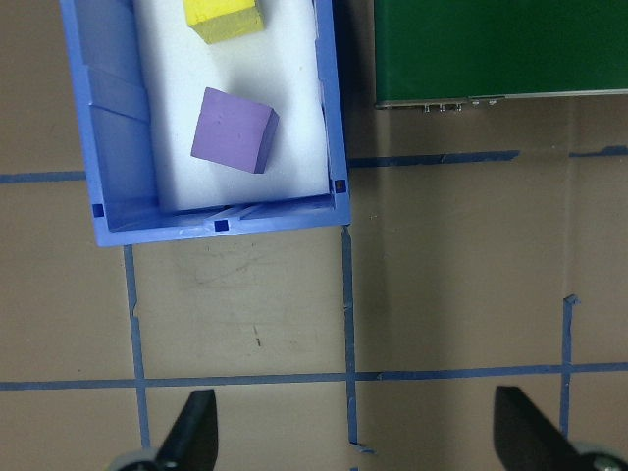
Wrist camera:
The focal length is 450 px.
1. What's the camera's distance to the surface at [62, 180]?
approximately 49.8 centimeters
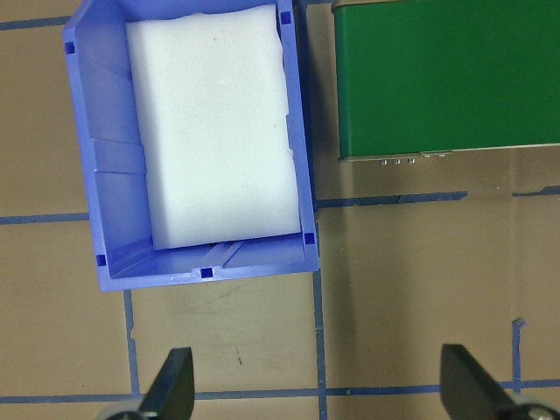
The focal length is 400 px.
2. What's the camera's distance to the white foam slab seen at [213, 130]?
approximately 45.9 centimeters
